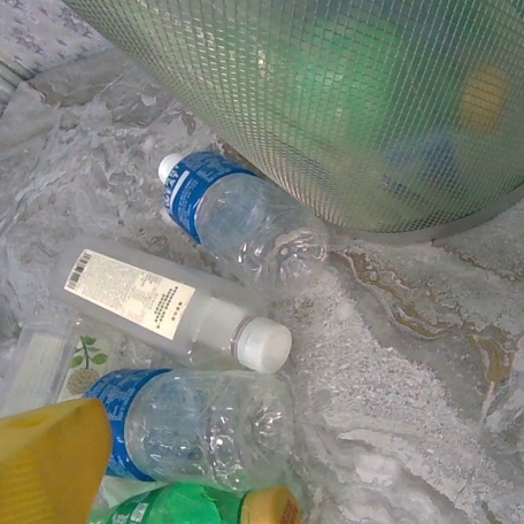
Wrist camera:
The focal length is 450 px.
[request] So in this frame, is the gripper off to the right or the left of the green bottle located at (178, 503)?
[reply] right
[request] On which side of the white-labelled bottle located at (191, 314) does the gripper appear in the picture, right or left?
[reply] right
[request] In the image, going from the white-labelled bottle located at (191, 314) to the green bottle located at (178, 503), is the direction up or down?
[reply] down
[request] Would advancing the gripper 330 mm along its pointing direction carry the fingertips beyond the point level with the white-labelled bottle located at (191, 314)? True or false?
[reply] true
